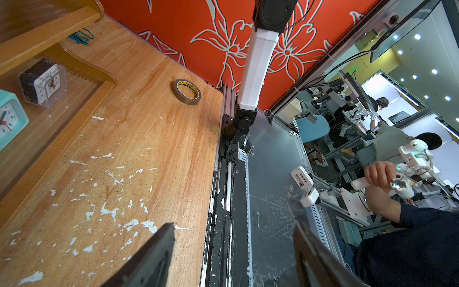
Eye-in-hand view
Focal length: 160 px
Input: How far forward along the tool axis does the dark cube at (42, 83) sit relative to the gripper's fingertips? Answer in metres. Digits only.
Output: 0.204
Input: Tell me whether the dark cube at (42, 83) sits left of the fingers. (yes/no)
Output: yes
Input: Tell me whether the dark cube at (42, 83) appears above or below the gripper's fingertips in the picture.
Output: above
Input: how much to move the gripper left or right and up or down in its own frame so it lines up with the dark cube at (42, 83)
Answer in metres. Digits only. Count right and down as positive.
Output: -0.304, -0.046
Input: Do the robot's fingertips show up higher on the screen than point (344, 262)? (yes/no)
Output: yes
